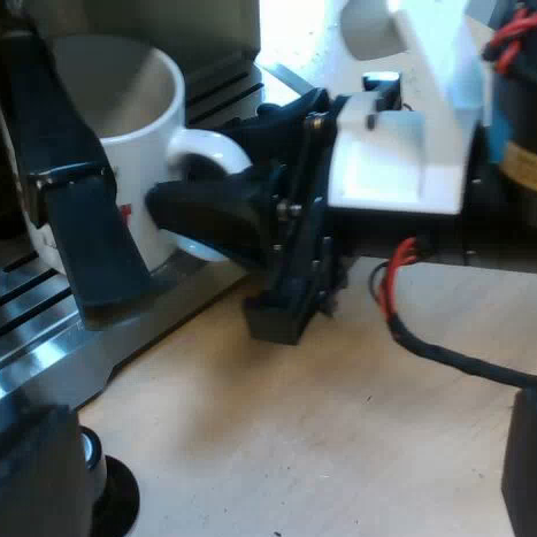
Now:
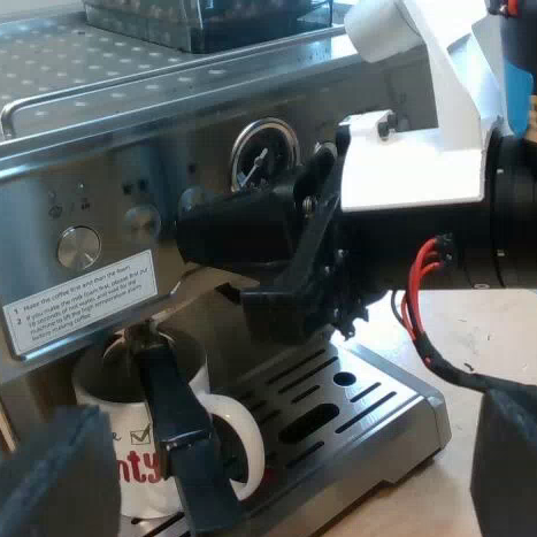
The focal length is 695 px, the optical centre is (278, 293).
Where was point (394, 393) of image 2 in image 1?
hidden
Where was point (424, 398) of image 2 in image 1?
hidden
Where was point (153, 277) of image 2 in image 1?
out of view
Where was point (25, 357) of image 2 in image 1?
out of view
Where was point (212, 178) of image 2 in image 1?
out of view
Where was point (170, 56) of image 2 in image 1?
out of view
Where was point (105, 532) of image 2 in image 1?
on the gripper
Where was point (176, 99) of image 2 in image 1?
out of view
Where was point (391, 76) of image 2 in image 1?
out of view
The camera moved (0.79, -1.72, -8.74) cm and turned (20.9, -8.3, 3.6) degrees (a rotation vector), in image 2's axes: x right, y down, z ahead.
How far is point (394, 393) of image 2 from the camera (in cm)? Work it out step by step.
In image 1: hidden, so can't triangulate
Depth by eye ≈ 53.8 cm
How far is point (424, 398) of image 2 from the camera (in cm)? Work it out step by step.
In image 1: hidden, so can't triangulate
Depth by eye ≈ 53.4 cm
